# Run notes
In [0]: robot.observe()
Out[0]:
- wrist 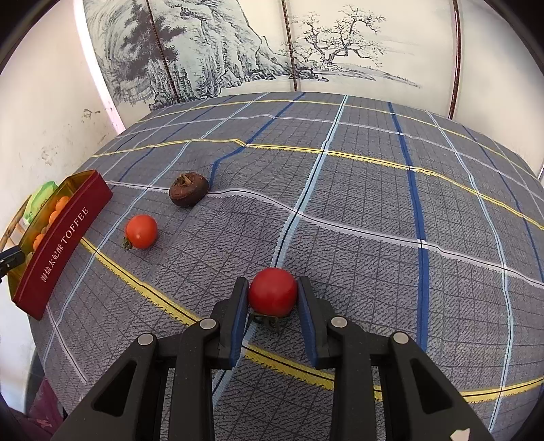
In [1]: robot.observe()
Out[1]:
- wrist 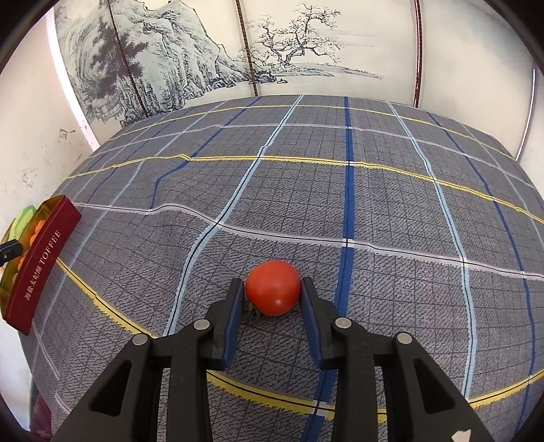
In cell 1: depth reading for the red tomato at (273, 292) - 10 centimeters
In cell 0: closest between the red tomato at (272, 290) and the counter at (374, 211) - the red tomato
